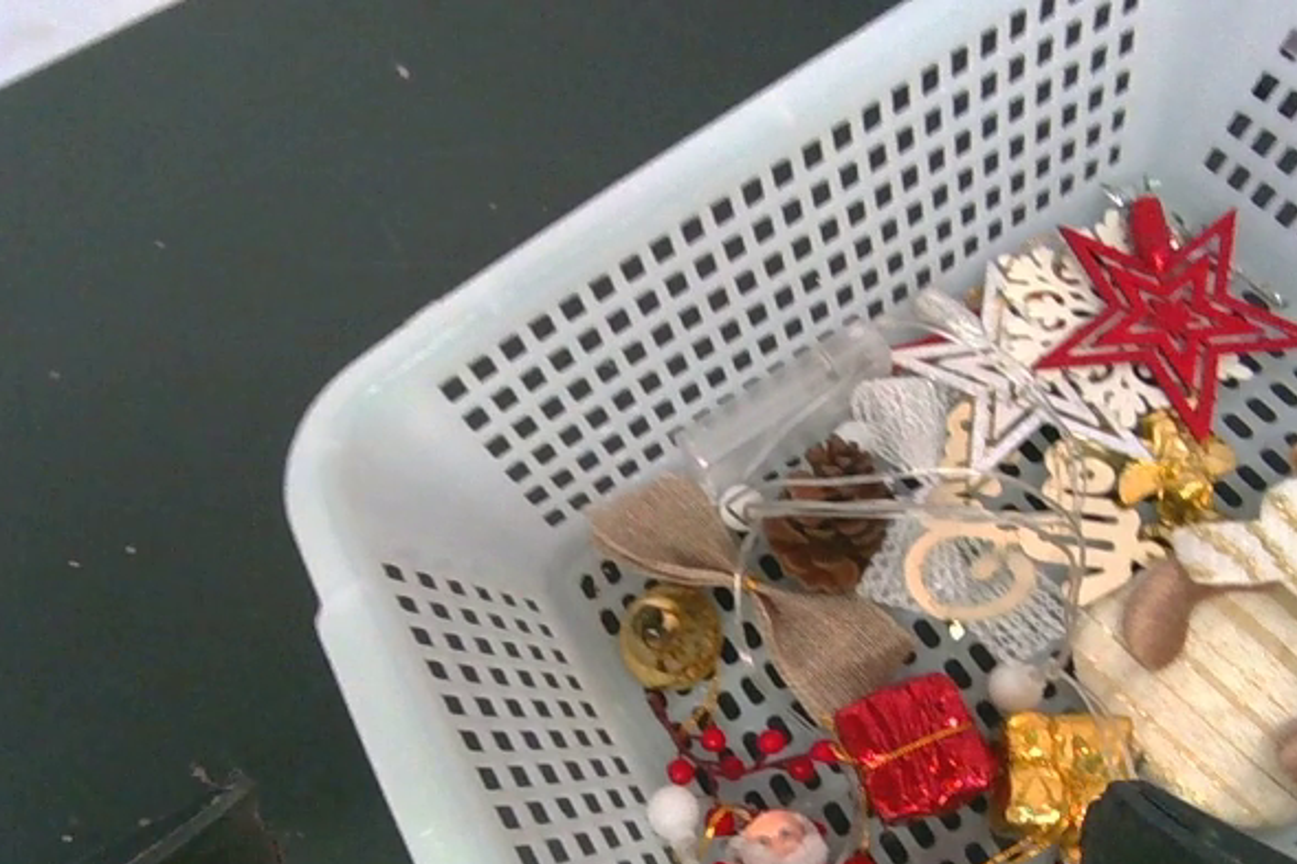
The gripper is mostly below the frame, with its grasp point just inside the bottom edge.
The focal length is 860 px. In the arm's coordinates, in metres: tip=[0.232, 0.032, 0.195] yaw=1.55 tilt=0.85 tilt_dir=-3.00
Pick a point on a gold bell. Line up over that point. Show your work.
Gold bell: pixel (671, 636)
Going straight down, the gripper lands at: (778, 855)
Offset right in the image: about -0.031 m
Offset up in the image: about 0.065 m
Image right, in the arm's axes = (cos(yaw), sin(yaw)) = (cos(1.55), sin(1.55)) = (0.021, 1.000)
Image up, in the arm's axes = (-sin(yaw), cos(yaw)) = (-1.000, 0.021)
Move = offset right * image right + offset up * image up = -0.031 * (0.021, 1.000) + 0.065 * (-1.000, 0.021) = (-0.066, -0.030) m
Goal = tip + move = (0.232, 0.032) + (-0.066, -0.030) = (0.166, 0.002) m
Distance to move = sqrt((-0.066)^2 + (-0.030)^2) = 0.072 m
Already lined up (within 0.02 m)? 0.072 >= 0.02, so no
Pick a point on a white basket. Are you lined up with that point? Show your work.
White basket: pixel (959, 130)
Going straight down, the gripper lands at: (778, 855)
Offset right in the image: about 0.072 m
Offset up in the image: about 0.216 m
Image right, in the arm's axes = (cos(yaw), sin(yaw)) = (cos(1.55), sin(1.55)) = (0.021, 1.000)
Image up, in the arm's axes = (-sin(yaw), cos(yaw)) = (-1.000, 0.021)
Move = offset right * image right + offset up * image up = 0.072 * (0.021, 1.000) + 0.216 * (-1.000, 0.021) = (-0.214, 0.077) m
Goal = tip + move = (0.232, 0.032) + (-0.214, 0.077) = (0.018, 0.109) m
Distance to move = sqrt((-0.214)^2 + 0.077^2) = 0.227 m
Lined up (within 0.02 m)? 0.227 >= 0.02, so no
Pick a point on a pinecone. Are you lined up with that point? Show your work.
Pinecone: pixel (823, 550)
Going straight down, the gripper lands at: (778, 855)
Offset right in the image: about 0.018 m
Offset up in the image: about 0.089 m
Image right, in the arm's axes = (cos(yaw), sin(yaw)) = (cos(1.55), sin(1.55)) = (0.021, 1.000)
Image up, in the arm's axes = (-sin(yaw), cos(yaw)) = (-1.000, 0.021)
Move = offset right * image right + offset up * image up = 0.018 * (0.021, 1.000) + 0.089 * (-1.000, 0.021) = (-0.089, 0.020) m
Goal = tip + move = (0.232, 0.032) + (-0.089, 0.020) = (0.143, 0.052) m
Distance to move = sqrt((-0.089)^2 + 0.020^2) = 0.091 m
Lined up (within 0.02 m)? 0.091 >= 0.02, so no
